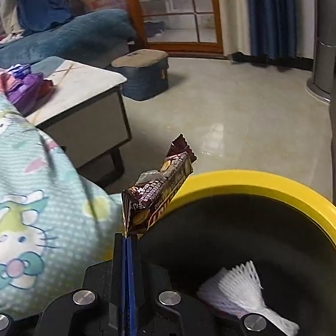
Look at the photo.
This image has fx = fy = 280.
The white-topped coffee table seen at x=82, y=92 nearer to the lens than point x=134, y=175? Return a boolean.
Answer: true
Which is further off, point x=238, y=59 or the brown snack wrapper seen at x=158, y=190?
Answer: I think point x=238, y=59.
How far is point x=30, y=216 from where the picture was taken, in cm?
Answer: I'd say 23.1 cm.
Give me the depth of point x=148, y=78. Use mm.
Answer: Depth: 1537 mm.
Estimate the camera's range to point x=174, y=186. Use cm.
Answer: 15.2 cm from the camera.
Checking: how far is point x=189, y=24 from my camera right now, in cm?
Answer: Maybe 214.2 cm.
